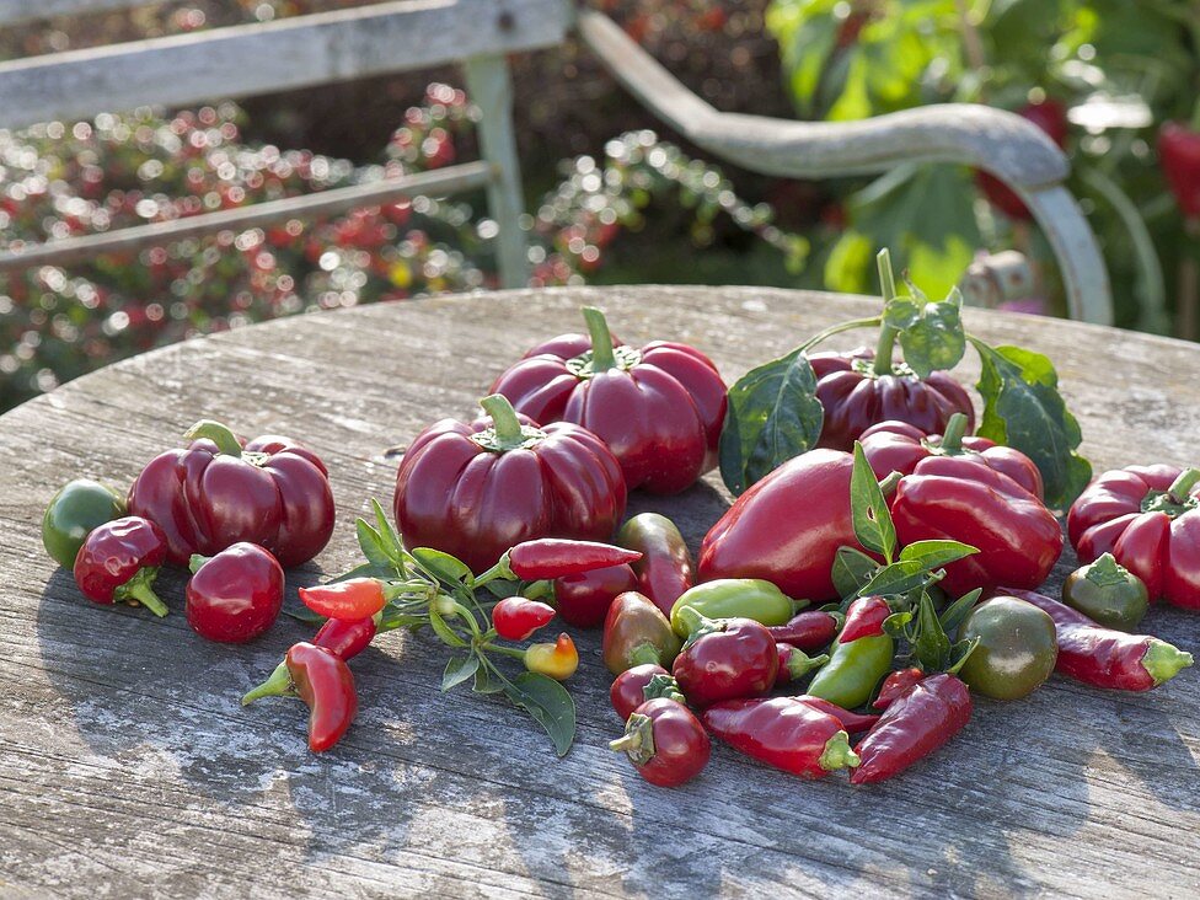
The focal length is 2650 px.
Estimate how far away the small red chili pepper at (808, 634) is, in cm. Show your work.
Edge pixels: (775, 640), (838, 616)
Real size: about 2.2 cm
Apparent size = sqrt((838 - 775)^2 + (640 - 616)^2) = 67 px
Depth = focal length * real size / apparent size = 2650 * 2.2 / 67 = 87.0 cm
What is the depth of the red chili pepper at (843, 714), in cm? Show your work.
Edge pixels: (793, 697), (876, 721)
Real size: about 2.8 cm
Apparent size = sqrt((876 - 793)^2 + (721 - 697)^2) = 86 px
Depth = focal length * real size / apparent size = 2650 * 2.8 / 86 = 86.3 cm
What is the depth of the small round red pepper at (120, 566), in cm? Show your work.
Edge pixels: (128, 516), (128, 603)
Real size: about 3.0 cm
Apparent size = 603 - 516 = 87 px
Depth = focal length * real size / apparent size = 2650 * 3.0 / 87 = 91.4 cm
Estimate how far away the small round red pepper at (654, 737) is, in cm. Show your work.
Edge pixels: (631, 712), (699, 773)
Real size: about 2.8 cm
Apparent size = sqrt((699 - 631)^2 + (773 - 712)^2) = 91 px
Depth = focal length * real size / apparent size = 2650 * 2.8 / 91 = 81.5 cm
